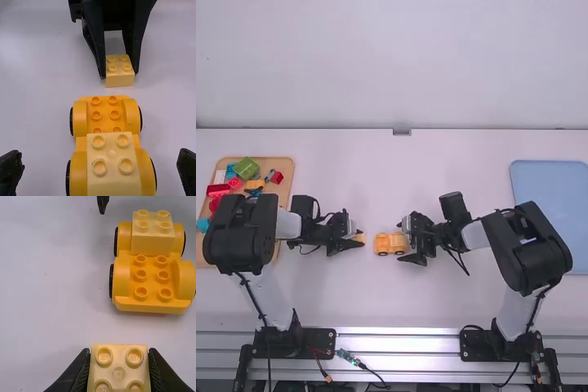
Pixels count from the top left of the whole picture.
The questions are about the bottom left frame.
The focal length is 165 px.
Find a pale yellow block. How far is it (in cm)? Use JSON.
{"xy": [152, 234], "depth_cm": 12.2}
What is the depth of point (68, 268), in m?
0.16
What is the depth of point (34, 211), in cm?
21.5
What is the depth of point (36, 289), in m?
0.14
